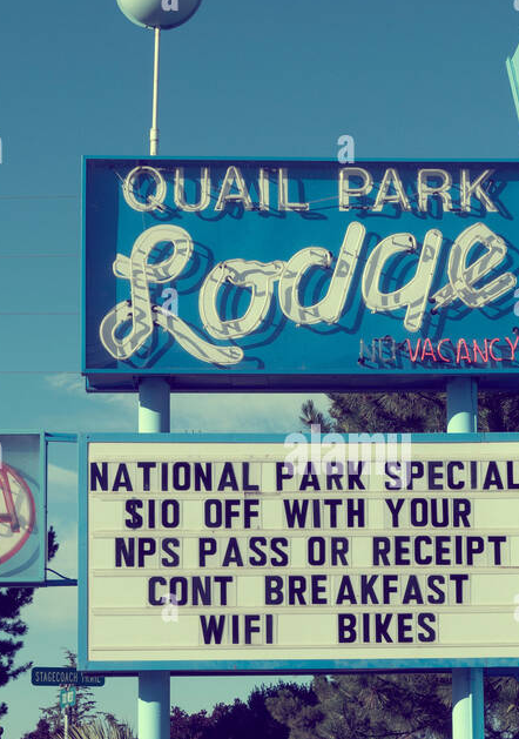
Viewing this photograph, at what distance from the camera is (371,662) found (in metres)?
11.3

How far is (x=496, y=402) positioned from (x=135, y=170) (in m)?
7.14

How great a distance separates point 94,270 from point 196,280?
84 centimetres

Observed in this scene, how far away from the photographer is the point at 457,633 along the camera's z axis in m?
11.4

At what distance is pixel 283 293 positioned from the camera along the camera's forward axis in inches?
479

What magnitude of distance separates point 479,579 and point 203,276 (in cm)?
340

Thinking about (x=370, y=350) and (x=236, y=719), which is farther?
(x=236, y=719)

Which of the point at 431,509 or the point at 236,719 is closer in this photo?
the point at 431,509

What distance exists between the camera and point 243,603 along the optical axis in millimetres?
11464

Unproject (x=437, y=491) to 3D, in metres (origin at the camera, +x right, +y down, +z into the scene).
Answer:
(1.46, 1.00, 11.70)

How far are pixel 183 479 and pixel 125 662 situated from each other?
1.54m

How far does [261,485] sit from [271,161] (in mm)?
2756

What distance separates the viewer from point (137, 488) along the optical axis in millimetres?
11724

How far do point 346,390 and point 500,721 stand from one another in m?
8.38

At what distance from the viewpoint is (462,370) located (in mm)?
12023

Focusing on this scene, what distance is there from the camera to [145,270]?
12148mm

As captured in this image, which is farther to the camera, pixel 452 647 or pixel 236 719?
pixel 236 719

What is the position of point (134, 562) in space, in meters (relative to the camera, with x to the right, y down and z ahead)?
(-1.01, 1.55, 11.58)

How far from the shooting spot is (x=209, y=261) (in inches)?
480

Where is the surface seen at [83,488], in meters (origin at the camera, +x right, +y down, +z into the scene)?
(-1.42, 0.96, 11.69)

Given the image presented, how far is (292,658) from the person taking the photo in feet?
37.0
